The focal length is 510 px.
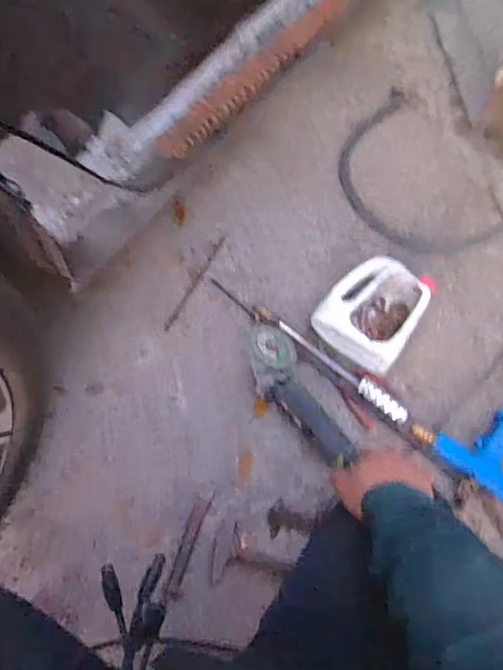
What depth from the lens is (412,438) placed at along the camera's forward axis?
0.93 metres

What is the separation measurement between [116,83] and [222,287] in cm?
54.5

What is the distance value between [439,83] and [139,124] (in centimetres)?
117.3

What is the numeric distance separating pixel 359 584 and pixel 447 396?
534 millimetres

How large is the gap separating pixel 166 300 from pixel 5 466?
1.478 ft

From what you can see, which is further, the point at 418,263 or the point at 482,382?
the point at 418,263

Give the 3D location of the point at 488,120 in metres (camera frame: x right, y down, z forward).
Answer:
(0.587, -0.532, 1.269)

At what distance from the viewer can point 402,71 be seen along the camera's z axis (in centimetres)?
148.9

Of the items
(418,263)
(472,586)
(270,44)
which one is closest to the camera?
(472,586)

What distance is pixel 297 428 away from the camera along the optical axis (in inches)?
36.07

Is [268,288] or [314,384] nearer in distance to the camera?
[314,384]

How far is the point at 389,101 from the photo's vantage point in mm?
1441

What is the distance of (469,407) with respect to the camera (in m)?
0.98

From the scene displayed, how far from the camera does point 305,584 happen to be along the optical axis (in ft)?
1.98

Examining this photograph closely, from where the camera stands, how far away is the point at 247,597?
0.80m

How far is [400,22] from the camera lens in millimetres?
1565

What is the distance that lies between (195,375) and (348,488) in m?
0.45

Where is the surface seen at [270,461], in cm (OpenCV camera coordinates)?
(3.3, 22.5, 91.4)

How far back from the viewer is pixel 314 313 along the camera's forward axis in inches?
40.18

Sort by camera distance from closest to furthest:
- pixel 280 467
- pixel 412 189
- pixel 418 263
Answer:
pixel 280 467
pixel 418 263
pixel 412 189

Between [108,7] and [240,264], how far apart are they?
63.1 centimetres

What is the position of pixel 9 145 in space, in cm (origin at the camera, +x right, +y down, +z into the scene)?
(-22.7, -17.8, 48.1)
